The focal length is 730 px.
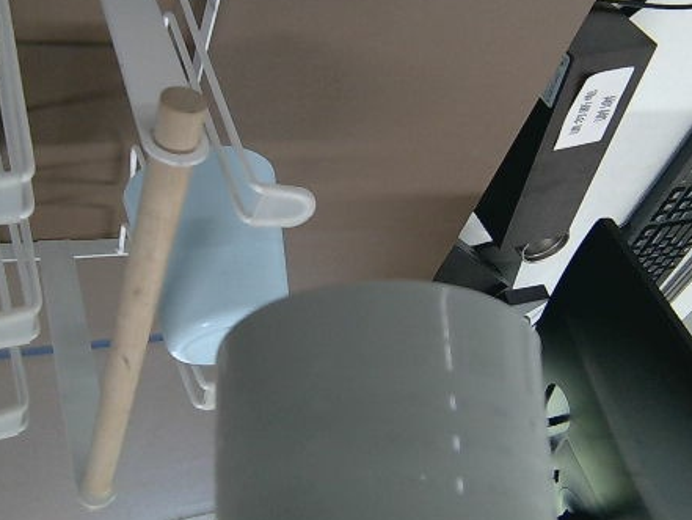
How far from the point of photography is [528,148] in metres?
0.634

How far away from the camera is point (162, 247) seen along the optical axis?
0.774 ft

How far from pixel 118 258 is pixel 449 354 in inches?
15.25

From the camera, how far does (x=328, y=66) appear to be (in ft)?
1.405

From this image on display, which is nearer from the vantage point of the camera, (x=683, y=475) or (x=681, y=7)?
(x=683, y=475)

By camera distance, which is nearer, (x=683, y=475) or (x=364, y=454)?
(x=364, y=454)

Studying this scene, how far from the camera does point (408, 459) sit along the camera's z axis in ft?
0.423

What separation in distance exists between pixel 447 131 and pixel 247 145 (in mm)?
147

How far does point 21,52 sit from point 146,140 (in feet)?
0.619

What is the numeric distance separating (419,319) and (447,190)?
0.430 m

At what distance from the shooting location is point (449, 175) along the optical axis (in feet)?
1.798

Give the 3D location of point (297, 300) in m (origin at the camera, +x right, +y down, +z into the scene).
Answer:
(-0.010, 0.008, 0.147)

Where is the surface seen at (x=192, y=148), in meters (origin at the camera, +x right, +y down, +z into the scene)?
(-0.045, -0.032, 0.208)

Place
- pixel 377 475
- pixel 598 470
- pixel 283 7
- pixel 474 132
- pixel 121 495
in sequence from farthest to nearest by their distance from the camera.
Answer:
pixel 121 495, pixel 598 470, pixel 474 132, pixel 283 7, pixel 377 475

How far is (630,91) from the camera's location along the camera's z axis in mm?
609

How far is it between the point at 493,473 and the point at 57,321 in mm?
339

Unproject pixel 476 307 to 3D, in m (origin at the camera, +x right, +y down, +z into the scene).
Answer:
(0.026, 0.009, 0.149)

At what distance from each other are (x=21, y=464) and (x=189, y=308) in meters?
0.441

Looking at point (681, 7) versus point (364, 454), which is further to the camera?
point (681, 7)

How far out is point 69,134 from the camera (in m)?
0.396

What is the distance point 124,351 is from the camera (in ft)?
0.884

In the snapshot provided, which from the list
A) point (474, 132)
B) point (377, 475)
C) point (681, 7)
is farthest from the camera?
point (681, 7)

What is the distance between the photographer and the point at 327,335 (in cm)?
14.0
